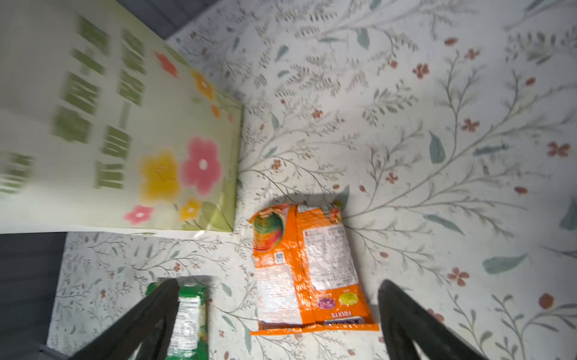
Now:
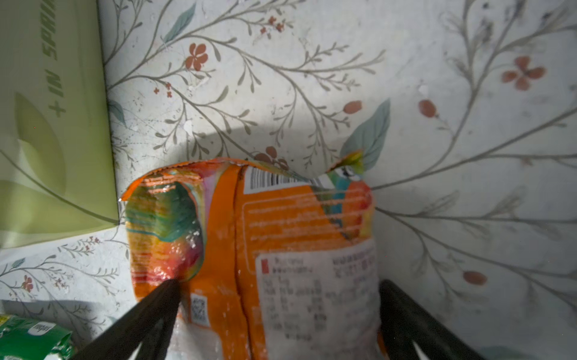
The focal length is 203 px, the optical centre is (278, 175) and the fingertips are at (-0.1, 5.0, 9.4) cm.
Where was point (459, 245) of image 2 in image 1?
[377, 241]
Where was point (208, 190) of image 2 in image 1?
[285, 213]
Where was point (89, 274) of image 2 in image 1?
[213, 260]
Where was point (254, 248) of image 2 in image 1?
[302, 228]
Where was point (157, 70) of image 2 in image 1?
[259, 168]
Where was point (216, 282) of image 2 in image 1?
[288, 243]
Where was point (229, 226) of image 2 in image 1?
[294, 223]
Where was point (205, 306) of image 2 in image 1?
[283, 255]
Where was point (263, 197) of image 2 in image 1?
[304, 213]
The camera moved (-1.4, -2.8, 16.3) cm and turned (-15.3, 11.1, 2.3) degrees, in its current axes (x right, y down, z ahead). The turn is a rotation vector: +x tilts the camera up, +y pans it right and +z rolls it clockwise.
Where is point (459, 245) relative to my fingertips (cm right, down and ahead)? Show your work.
Same point in image 1: (377, 241)
Lens distortion: small
With the camera's turn undone = (377, 241) rotated by (15.3, -11.1, -2.3) degrees = (330, 179)
Disparity in x = 330 - 459 = -129 px
Pixels from centre = 330 - 278 = 52 px
Depth = (focal length * move right - pixels from centre * move ahead) / disparity = (203 * (-1.4) - 52 * 16.3) / (-129) = (-284.2 - 847.6) / (-129) = -1131.8 / (-129) = 8.8 cm
Right of the camera ≈ 7.9 cm
Down from the camera ≈ 2.9 cm
Offset = (right, down, depth) - fingertips = (7.9, 2.9, 8.8) - (-0.1, 5.0, 9.4) = (8.0, -2.1, -0.6) cm
Between the fingers? no
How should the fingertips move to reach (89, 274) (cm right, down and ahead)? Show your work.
Same point in image 1: (213, 260)
Lens distortion: small
With the camera's turn undone = (213, 260) rotated by (15.3, -11.1, -2.3) degrees = (176, 209)
Disparity in x = 176 - 89 = 87 px
Pixels from centre = 176 - 278 = -102 px
Depth = (focal length * move right - pixels from centre * move ahead) / disparity = (203 * (-1.4) - (-102) * 16.3) / 87 = (-284.2 - (-1662.6)) / 87 = 1378.4 / 87 = 15.8 cm
Right of the camera ≈ -14.7 cm
Down from the camera ≈ 7.3 cm
Offset = (right, down, depth) - fingertips = (-14.7, 7.3, 15.8) - (-0.1, 5.0, 9.4) = (-14.6, 2.3, 6.4) cm
Between the fingers? no
